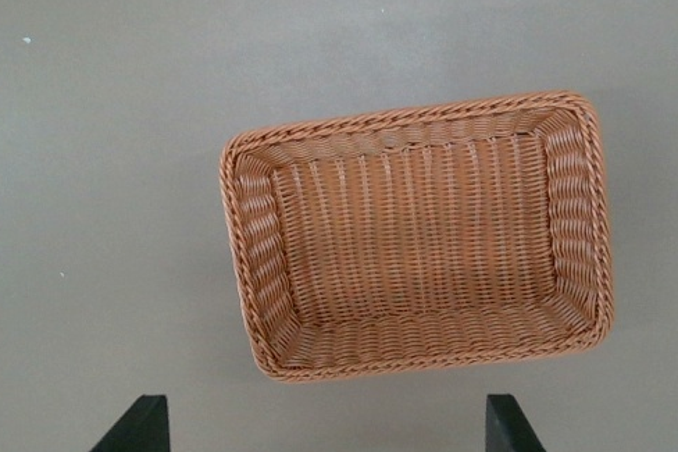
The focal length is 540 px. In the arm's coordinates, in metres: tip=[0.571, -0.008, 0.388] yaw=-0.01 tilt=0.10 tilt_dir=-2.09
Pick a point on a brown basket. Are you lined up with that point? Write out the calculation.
Brown basket: at (424, 238)
Going straight down, the gripper lands at: (371, 196)
Gap right in the image ≈ 0.053 m
Gap up in the image ≈ -0.044 m
Image right, in the arm's axes = (cos(yaw), sin(yaw)) = (cos(-0.01), sin(-0.01)) = (1.000, -0.010)
Image up, in the arm's axes = (-sin(yaw), cos(yaw)) = (0.010, 1.000)
Move = gap right * image right + gap up * image up = 0.053 * (1.000, -0.010) + (-0.044) * (0.010, 1.000) = (0.053, -0.045) m
Goal = tip + move = (0.571, -0.008) + (0.053, -0.045) = (0.624, -0.053) m
Distance to move = sqrt(0.053^2 + (-0.045)^2) = 0.070 m
Lined up (within 0.02 m)? 0.070 >= 0.02, so no
